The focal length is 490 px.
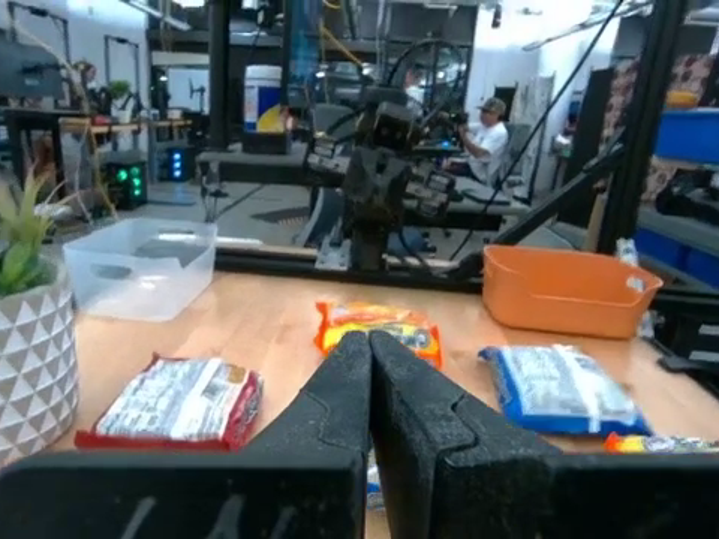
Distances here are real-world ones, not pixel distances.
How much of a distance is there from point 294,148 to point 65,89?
13.083 ft

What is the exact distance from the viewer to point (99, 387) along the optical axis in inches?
16.64

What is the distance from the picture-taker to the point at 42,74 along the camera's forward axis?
3.929 m

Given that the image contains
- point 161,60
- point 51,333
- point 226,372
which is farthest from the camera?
point 161,60

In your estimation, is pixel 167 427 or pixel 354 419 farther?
pixel 167 427

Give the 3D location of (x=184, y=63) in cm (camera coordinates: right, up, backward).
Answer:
(-195.2, 230.0, -527.8)

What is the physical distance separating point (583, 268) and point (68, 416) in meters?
0.681

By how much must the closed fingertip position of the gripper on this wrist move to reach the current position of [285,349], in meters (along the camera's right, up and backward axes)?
(-0.084, -0.068, -0.419)

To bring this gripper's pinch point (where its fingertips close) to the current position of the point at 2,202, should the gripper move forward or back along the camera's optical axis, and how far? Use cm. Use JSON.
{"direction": "forward", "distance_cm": 23.2}

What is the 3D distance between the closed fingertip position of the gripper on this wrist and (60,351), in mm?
316

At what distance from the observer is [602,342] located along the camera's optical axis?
634 millimetres

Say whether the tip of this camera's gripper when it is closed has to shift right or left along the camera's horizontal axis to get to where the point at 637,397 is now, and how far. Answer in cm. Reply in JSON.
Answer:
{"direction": "right", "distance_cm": 27.7}

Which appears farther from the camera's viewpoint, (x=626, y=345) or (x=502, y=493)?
(x=626, y=345)

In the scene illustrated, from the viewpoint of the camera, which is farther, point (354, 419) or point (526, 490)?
point (354, 419)

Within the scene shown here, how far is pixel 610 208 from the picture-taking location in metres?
0.740

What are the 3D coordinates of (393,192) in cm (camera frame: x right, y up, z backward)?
(3.8, 8.9, -56.9)

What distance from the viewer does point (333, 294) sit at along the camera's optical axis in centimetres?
71.0

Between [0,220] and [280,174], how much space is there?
84.0 cm

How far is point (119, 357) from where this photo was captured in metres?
0.478

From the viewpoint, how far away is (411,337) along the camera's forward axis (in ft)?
1.691

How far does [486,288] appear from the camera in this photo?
681 mm

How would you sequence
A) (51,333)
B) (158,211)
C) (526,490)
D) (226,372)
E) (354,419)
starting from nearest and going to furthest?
(526,490), (354,419), (51,333), (226,372), (158,211)

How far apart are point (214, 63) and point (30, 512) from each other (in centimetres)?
122.5

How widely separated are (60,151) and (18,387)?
4867mm

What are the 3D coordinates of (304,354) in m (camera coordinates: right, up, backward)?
(-0.060, -0.092, -0.526)

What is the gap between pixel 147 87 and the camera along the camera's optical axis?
5220 millimetres

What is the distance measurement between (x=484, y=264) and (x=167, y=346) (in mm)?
434
